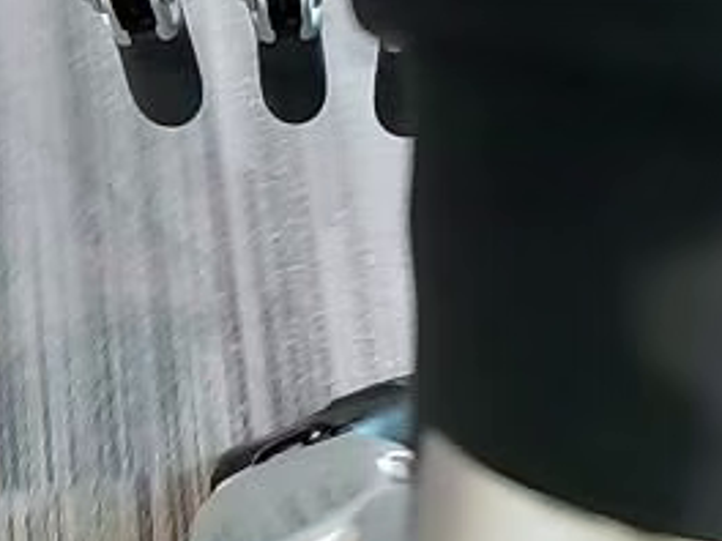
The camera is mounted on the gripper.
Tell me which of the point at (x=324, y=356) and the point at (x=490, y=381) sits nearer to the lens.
point at (x=490, y=381)
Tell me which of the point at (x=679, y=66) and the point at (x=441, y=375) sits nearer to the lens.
point at (x=679, y=66)
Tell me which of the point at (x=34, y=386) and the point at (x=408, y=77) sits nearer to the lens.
point at (x=408, y=77)
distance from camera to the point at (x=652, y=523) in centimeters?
7.3
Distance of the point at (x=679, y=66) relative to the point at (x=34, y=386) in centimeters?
63.7
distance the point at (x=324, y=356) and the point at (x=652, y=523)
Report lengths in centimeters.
54.4
